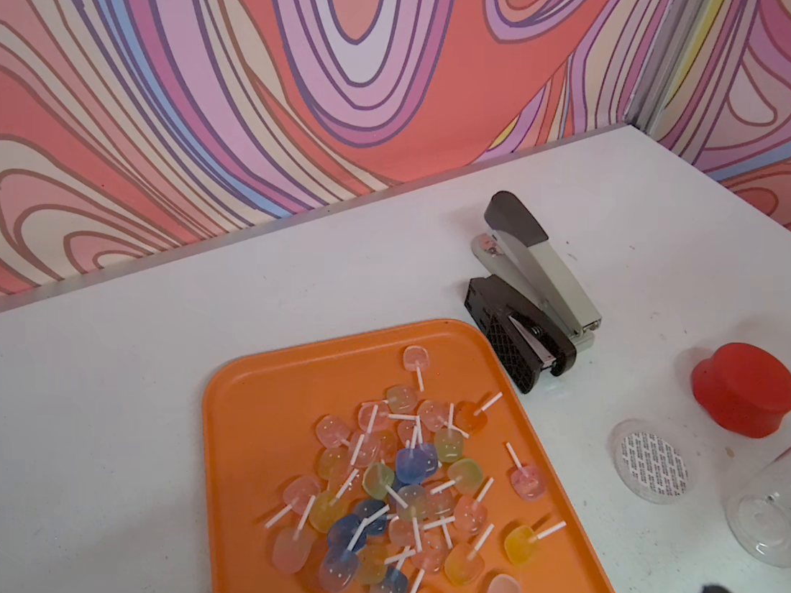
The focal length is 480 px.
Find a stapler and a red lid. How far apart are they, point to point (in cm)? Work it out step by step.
Stapler: pixel (533, 312), depth ≈ 40.4 cm
Red lid: pixel (744, 384), depth ≈ 37.8 cm
Gap in the image plane ≈ 16.8 cm
Depth gap = 40.4 − 37.8 = 2.6 cm
Straight-line distance = √(gap in the image plane² + depth gap²) = √(16.8² + 2.6²) = 17.0 cm
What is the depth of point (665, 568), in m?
0.316
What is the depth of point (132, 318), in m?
0.393
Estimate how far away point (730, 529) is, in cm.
33.7
